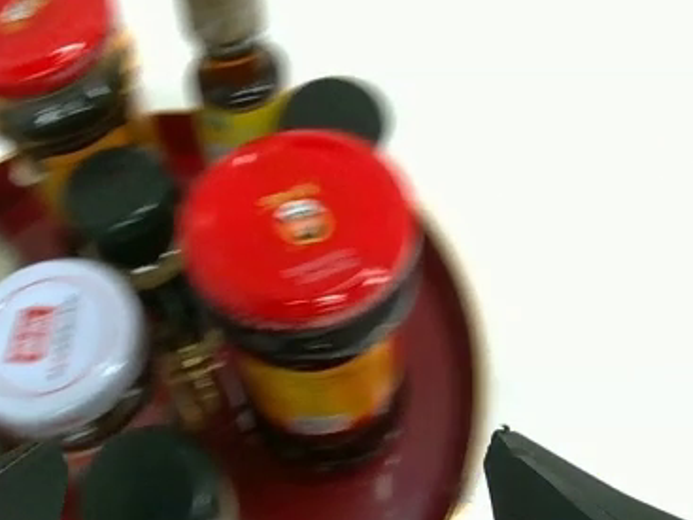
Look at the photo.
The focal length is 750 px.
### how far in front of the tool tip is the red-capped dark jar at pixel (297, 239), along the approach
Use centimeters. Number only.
7.4

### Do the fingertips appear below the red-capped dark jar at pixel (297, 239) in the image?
Yes.

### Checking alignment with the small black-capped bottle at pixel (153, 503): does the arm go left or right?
left

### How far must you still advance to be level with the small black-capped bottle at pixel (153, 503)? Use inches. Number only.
0.4

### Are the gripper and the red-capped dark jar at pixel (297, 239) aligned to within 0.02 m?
Yes.

